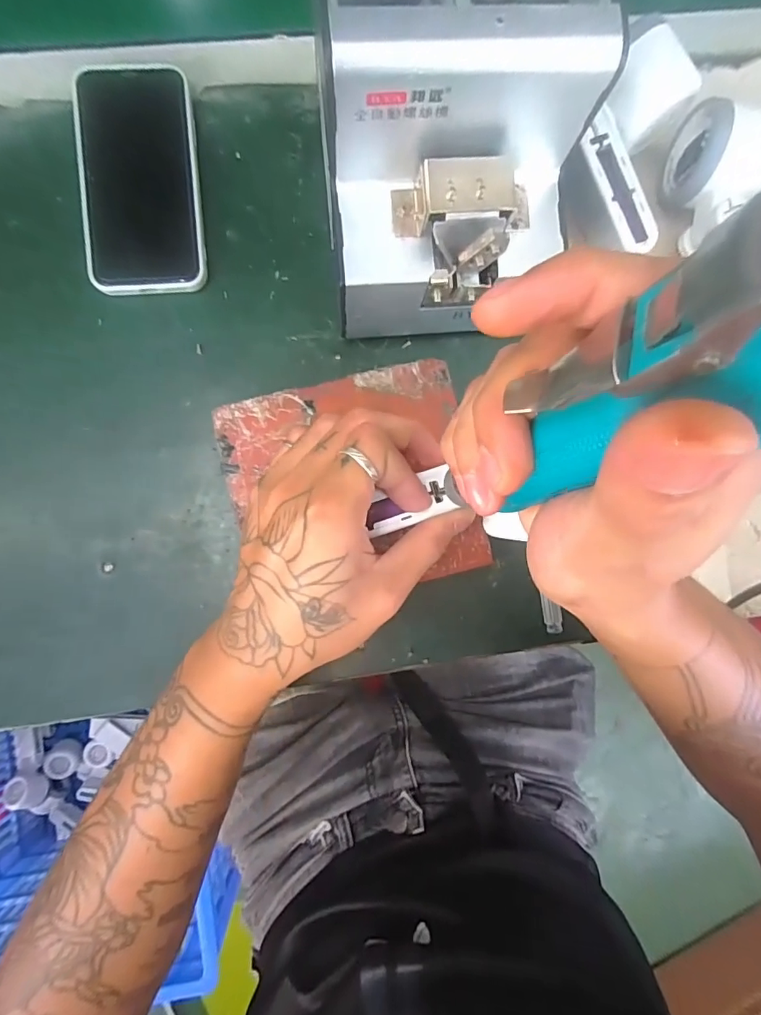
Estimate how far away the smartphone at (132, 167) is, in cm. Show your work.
Edges: (129, 66), (149, 294)
True size across the view ≈ 15.0 cm
Apparent size = √((149 - 129)² + (294 - 66)²) = 229 px
Focal length ≈ 480 px
Distance from the camera = focal length × true size / apparent size = 480 × 15.0 / 229 = 31.4 cm
